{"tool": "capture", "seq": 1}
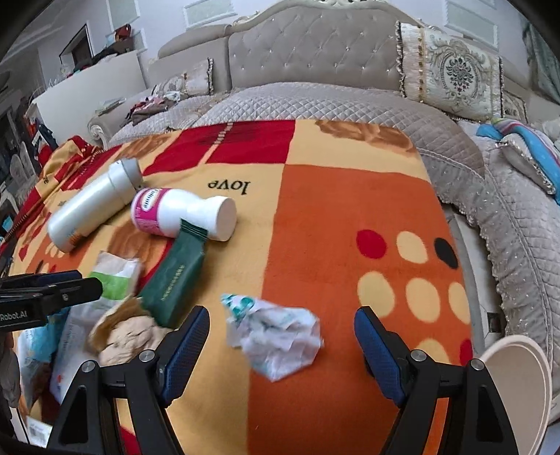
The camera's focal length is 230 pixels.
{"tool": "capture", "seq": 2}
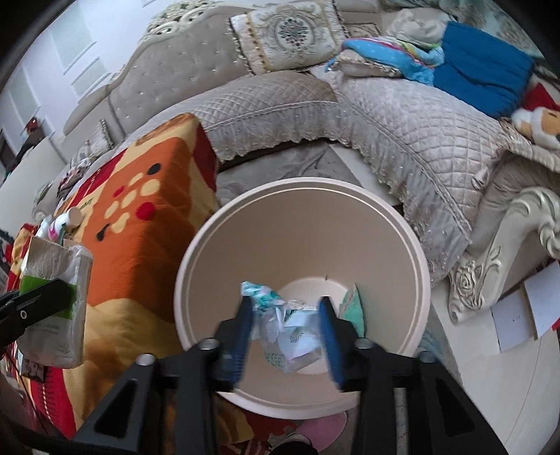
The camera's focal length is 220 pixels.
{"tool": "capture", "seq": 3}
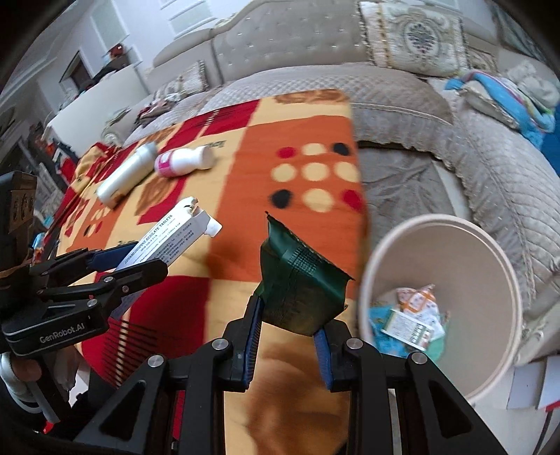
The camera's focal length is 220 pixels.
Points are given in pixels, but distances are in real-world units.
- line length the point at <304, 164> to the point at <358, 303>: 0.184 meters
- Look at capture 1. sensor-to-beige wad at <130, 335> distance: 0.104 meters
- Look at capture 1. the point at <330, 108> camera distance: 0.817 meters
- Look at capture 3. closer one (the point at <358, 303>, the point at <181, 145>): the point at <358, 303>
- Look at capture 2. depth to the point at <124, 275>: 0.164 meters
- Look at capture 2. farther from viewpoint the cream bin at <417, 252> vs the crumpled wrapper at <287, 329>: the cream bin
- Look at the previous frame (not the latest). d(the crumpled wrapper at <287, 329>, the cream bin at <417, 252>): 0.160 meters
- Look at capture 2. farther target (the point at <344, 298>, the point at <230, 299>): the point at <344, 298>
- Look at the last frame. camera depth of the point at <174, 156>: 0.304 meters
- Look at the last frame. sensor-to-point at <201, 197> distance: 0.287 meters
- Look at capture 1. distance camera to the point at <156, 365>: 0.063 meters
